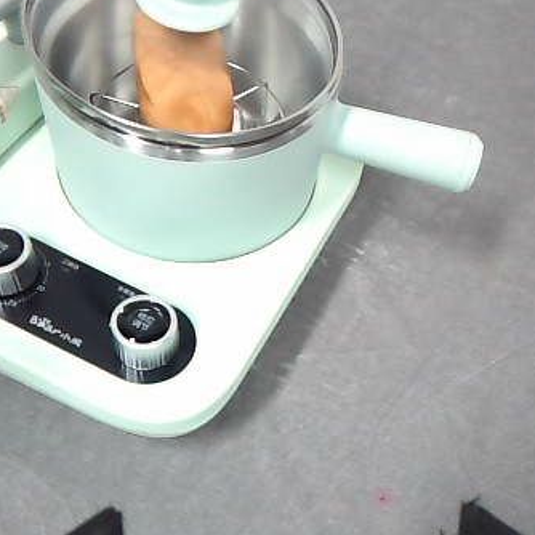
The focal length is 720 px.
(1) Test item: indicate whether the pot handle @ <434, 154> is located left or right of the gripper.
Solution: right
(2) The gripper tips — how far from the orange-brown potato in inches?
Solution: 11.6
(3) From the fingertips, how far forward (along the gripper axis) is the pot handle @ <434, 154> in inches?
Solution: 11.4
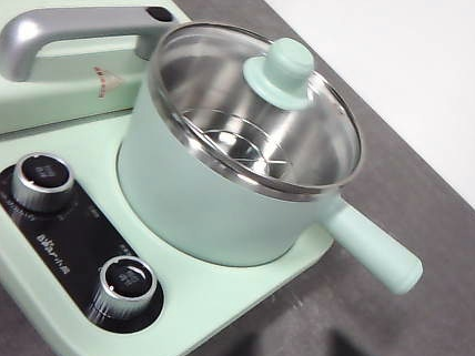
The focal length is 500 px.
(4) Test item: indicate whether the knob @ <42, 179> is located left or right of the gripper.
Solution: left
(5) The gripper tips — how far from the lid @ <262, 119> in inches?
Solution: 11.5
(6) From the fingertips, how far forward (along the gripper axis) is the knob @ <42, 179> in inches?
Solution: 7.5
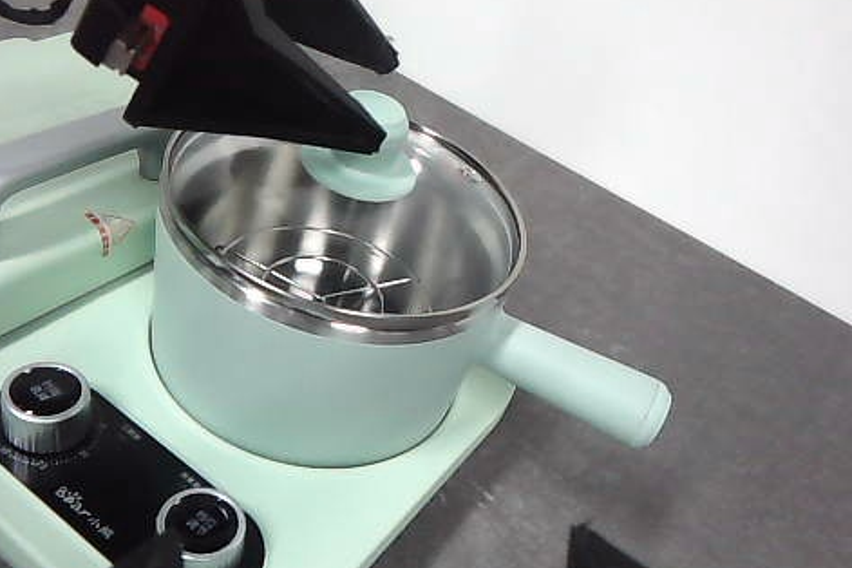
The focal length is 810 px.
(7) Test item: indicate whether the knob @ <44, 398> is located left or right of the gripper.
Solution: left
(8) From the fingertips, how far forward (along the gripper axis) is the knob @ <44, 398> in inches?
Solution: 7.5
